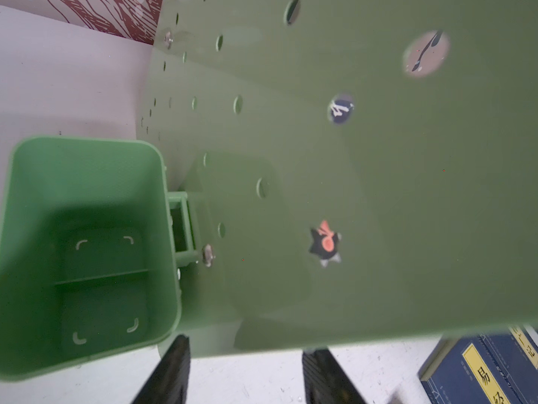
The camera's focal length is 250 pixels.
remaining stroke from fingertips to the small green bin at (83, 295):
6.8 cm
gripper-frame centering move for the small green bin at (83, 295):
Left by 11.0 cm, then down by 4.5 cm
